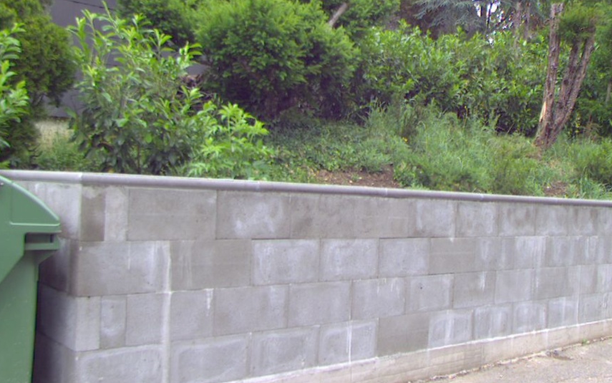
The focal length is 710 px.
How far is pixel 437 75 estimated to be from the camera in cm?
1034

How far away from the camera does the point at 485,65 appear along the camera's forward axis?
36.8 feet

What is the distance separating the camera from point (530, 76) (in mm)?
11666

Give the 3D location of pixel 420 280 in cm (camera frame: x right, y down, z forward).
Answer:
(78, 59, 479)

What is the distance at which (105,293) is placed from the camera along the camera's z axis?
11.2ft

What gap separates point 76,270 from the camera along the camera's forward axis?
3.39m

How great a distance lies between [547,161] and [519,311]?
448 centimetres

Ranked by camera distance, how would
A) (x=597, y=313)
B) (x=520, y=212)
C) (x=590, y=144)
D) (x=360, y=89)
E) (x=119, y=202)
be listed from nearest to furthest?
(x=119, y=202)
(x=520, y=212)
(x=597, y=313)
(x=360, y=89)
(x=590, y=144)

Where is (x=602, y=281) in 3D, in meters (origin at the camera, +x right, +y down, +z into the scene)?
(2.68, 0.78, 6.30)

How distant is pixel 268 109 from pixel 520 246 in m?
2.92

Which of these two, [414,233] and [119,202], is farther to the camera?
[414,233]

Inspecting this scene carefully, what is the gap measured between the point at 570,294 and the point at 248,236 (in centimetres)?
337

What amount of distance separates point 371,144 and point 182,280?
156 inches

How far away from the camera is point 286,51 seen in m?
6.25

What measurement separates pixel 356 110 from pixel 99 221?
222 inches

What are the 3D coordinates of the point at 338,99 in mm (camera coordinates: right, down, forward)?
(412, -1082, 8704)

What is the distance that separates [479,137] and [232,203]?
5.68 m

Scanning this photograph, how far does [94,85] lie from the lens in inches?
192

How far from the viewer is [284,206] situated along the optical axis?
408 cm

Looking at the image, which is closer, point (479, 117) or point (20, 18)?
point (20, 18)

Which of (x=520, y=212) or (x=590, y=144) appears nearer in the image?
(x=520, y=212)

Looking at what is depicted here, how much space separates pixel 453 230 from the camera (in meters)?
4.99

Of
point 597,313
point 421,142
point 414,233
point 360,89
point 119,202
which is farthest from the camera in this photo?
point 360,89
